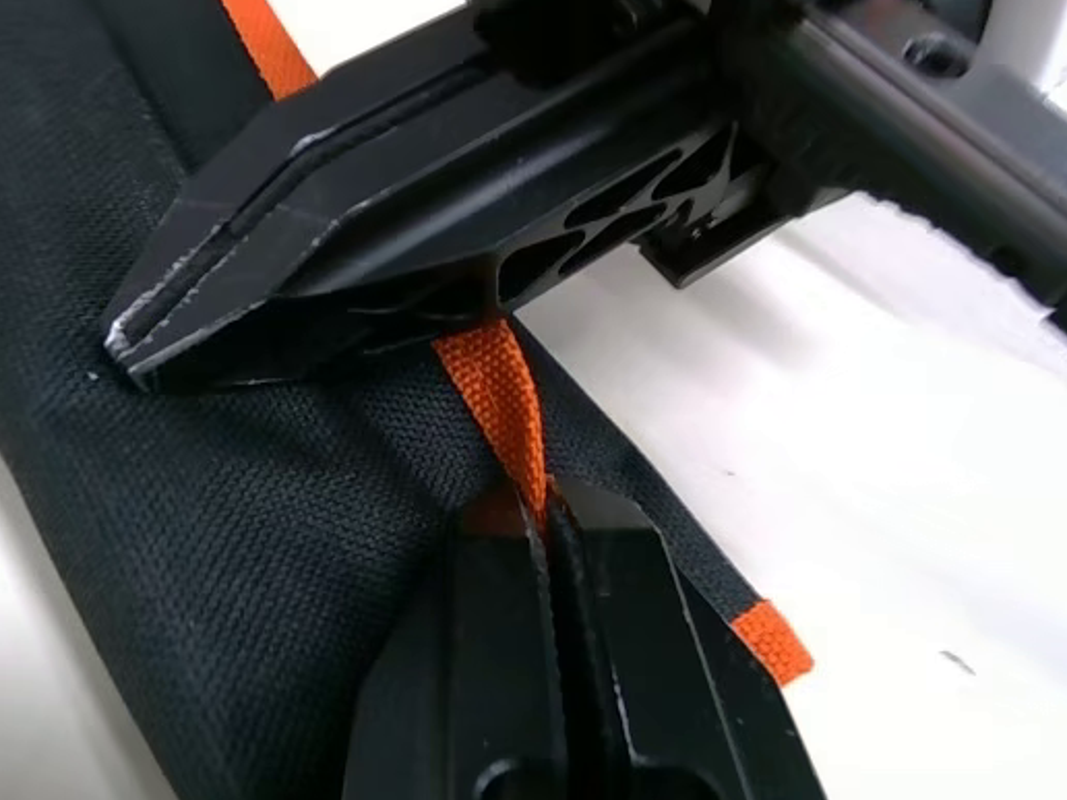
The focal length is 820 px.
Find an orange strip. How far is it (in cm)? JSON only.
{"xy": [768, 635], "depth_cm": 9.9}
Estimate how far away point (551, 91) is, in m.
0.09
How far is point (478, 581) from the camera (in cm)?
7.3
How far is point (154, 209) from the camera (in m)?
0.10
